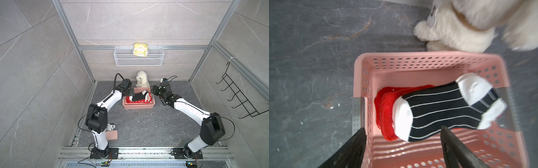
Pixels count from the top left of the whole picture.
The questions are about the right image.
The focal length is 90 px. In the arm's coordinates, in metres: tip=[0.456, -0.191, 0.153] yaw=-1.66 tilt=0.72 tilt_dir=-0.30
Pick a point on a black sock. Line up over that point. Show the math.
Black sock: pixel (440, 110)
Going straight down, the gripper lands at: (396, 121)
Error right in the picture ≈ 0.082 m
Error up in the picture ≈ 0.015 m
Picture right, in the arm's axes = (cos(yaw), sin(yaw)) = (cos(-1.66), sin(-1.66)) = (-0.089, -0.996)
Picture up, in the arm's axes = (-sin(yaw), cos(yaw)) = (0.996, -0.089)
Move = error right · picture right + error up · picture up = 0.082 · (-0.089, -0.996) + 0.015 · (0.996, -0.089) = (0.008, -0.083) m
Target = tip + move = (0.456, -0.191) + (0.008, -0.083) = (0.464, -0.274) m
Length of the move = √(0.008² + (-0.083)²) = 0.083 m
Lined up to begin with (within 0.02 m)? 0.083 ≥ 0.02, so no
